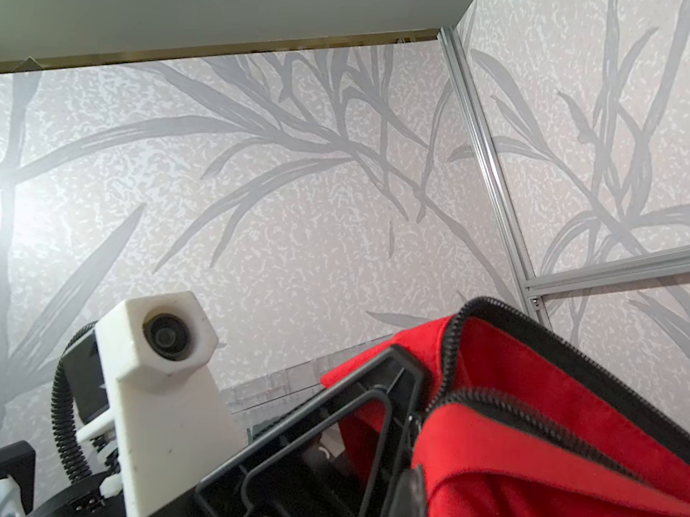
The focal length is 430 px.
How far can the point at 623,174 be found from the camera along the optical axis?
0.578 m

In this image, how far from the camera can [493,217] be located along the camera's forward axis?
870mm

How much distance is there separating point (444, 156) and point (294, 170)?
30.6 cm

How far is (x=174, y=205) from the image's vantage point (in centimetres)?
76.3

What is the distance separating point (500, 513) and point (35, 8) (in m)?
2.589

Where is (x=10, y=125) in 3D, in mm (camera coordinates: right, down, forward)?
(-488, -189, 740)

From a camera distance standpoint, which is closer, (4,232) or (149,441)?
(149,441)

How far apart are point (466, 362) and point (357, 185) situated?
0.716 m

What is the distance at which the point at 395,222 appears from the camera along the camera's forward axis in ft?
2.712

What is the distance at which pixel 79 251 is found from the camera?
731mm

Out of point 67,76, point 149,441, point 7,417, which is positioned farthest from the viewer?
point 67,76

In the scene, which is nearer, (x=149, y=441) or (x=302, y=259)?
(x=149, y=441)

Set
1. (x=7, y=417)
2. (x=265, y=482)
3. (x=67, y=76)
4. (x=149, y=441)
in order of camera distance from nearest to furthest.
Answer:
(x=265, y=482) < (x=149, y=441) < (x=7, y=417) < (x=67, y=76)

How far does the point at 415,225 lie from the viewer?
833 millimetres

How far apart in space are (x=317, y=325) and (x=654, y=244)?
556mm

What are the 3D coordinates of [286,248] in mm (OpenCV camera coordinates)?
(-96, -17, 783)

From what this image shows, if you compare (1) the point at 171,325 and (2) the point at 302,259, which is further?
(2) the point at 302,259

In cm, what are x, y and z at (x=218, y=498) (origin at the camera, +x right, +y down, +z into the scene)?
(-3.7, 6.9, 14.4)

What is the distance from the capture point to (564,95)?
0.648m

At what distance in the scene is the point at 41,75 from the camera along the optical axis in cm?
75.9

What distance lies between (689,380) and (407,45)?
2.570 ft

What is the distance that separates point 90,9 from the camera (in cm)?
208.6

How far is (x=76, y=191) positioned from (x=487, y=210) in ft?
2.348
